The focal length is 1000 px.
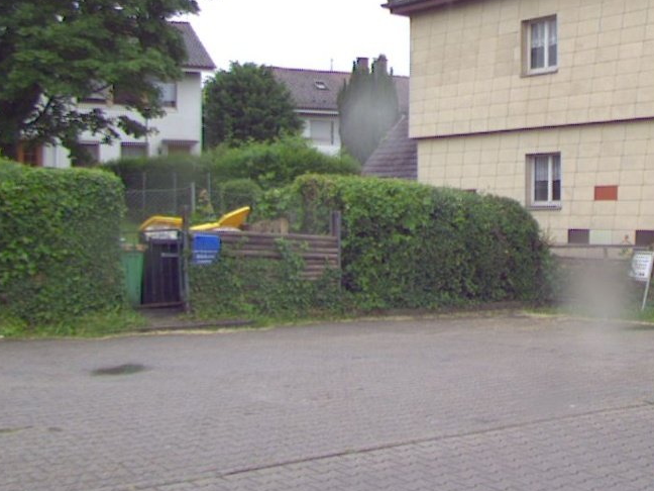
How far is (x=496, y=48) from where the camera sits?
20.8 meters

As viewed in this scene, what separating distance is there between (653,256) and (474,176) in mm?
6085

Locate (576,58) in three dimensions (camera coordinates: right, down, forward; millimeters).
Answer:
(4859, -3499, 18989)

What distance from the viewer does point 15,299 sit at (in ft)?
41.9

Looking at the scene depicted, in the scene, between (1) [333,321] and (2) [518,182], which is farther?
(2) [518,182]

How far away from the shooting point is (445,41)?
22.1 metres

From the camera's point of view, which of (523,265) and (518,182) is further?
(518,182)

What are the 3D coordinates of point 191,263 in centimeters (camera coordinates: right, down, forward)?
(-179, 23, 1398)

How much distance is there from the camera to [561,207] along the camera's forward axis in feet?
64.2

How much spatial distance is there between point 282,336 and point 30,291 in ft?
10.1

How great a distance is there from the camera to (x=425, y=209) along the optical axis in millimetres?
16533

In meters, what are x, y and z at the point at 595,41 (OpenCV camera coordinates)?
(5.13, -3.73, 18.61)

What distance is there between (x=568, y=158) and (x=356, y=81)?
758 inches

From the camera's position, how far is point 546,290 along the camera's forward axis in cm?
1798

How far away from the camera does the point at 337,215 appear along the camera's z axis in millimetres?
15497

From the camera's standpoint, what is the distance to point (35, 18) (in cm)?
2793

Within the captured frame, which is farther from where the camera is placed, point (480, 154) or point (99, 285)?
point (480, 154)

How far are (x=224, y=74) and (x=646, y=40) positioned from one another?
125 feet

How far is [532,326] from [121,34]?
22.7 meters

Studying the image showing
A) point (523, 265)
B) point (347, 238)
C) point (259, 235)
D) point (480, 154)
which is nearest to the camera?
point (259, 235)

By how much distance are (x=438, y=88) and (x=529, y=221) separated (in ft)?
17.7

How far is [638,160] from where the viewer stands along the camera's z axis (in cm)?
1801

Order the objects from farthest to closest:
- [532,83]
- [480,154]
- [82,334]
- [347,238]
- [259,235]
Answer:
[480,154] → [532,83] → [347,238] → [259,235] → [82,334]
